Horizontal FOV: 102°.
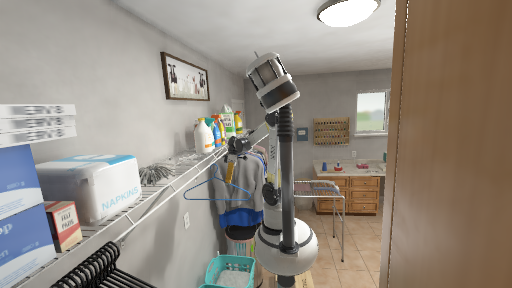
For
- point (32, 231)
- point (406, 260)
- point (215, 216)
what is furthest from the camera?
point (215, 216)

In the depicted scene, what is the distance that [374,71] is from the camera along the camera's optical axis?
3595 millimetres

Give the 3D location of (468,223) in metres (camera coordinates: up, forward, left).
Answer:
(-0.043, 0.114, -0.116)

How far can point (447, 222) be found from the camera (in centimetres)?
12.9

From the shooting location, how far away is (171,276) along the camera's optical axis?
1.38 meters

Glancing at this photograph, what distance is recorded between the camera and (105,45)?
91.9cm

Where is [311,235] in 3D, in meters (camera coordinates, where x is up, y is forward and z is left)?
(-0.456, 1.046, -0.277)

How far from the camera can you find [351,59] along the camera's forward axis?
2620 mm

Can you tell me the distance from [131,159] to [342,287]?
2.50 m

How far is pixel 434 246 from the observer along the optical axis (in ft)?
0.47

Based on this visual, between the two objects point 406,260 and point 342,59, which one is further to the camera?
point 342,59

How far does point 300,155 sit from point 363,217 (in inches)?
58.21

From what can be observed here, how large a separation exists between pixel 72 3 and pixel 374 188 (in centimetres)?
385.3

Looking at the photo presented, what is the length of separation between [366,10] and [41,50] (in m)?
1.37

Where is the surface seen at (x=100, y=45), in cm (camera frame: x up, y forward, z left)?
(42.0, 89.4, 66.2)

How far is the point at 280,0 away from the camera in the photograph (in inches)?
40.87

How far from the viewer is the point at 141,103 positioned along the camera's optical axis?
1139mm

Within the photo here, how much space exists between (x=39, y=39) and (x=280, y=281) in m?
1.39

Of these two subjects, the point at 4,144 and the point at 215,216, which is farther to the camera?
the point at 215,216

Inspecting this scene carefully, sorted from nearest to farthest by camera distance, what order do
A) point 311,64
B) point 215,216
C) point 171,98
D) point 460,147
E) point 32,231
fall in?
point 460,147, point 32,231, point 171,98, point 215,216, point 311,64

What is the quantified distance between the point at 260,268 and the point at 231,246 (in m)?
0.44

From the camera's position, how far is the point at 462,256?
0.390ft

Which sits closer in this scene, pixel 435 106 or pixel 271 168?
pixel 435 106
